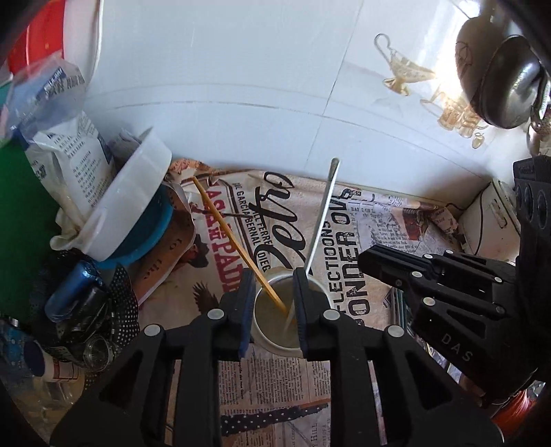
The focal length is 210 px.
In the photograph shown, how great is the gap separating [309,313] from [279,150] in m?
0.298

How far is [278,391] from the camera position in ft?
0.697

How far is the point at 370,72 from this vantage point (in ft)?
0.725

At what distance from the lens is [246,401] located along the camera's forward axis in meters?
0.197

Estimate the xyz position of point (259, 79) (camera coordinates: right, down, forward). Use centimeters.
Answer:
(-2.2, -18.9, 23.6)

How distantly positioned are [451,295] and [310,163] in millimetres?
319

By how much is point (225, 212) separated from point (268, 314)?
0.689 feet

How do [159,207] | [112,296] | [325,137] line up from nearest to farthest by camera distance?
[112,296] → [159,207] → [325,137]

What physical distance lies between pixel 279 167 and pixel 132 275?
11.75 inches

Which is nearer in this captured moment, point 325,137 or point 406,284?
point 406,284

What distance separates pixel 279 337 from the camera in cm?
18.7

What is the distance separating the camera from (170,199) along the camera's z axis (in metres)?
0.273

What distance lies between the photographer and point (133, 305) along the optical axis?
0.628ft

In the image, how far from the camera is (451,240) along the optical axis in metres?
0.449

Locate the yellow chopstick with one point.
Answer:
[238,244]

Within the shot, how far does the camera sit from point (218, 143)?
0.315m

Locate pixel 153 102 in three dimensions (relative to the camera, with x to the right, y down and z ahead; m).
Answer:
(-0.181, -0.176, 0.238)

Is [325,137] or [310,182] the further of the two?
[310,182]
